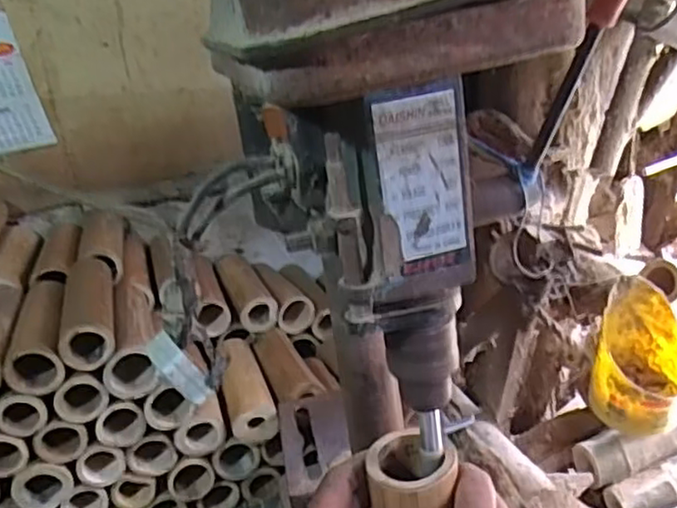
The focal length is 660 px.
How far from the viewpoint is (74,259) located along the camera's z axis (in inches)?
32.47

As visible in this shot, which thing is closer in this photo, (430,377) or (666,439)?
(430,377)

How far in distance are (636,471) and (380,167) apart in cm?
69.2

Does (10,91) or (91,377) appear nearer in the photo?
(91,377)

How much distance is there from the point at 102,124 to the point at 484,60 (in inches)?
29.98

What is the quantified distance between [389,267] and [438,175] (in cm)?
5.1

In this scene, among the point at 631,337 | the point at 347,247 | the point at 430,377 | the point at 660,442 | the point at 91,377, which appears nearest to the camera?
the point at 347,247

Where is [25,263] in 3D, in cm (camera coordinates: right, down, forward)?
(-39.9, 1.3, 84.4)

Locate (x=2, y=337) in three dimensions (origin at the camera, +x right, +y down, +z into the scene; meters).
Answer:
(-0.342, 0.085, 0.675)

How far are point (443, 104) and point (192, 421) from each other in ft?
1.726

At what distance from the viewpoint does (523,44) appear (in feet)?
0.891

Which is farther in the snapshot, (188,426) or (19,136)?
(19,136)

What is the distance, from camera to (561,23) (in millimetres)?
274

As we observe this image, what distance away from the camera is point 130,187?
40.44 inches

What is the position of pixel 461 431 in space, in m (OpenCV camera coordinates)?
(0.153, 0.220, 0.827)

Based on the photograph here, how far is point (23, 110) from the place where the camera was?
34.06 inches

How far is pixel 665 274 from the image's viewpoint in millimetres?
864

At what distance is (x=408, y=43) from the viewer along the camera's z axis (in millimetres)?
258

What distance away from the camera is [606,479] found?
816mm

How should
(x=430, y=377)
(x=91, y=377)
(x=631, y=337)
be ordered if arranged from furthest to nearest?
(x=631, y=337) → (x=91, y=377) → (x=430, y=377)

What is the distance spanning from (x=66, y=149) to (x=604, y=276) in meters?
0.719

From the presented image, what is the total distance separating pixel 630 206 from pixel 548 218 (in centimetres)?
10.4

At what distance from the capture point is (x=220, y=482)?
77.5cm
